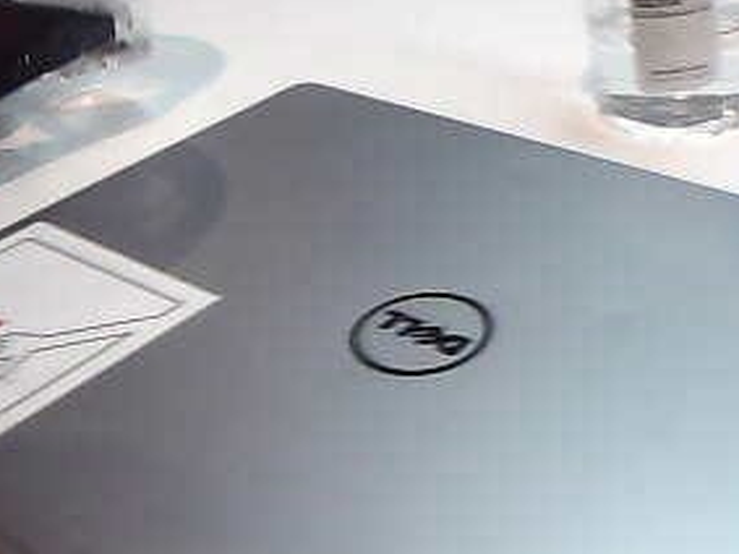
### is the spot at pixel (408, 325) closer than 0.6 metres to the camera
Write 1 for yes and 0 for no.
1

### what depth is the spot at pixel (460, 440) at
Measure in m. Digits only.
0.290

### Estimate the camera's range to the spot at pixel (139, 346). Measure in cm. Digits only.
34.5

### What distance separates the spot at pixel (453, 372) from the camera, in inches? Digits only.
12.3

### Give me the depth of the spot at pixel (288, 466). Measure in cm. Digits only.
29.2

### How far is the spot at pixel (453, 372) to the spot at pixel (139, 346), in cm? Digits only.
9.2

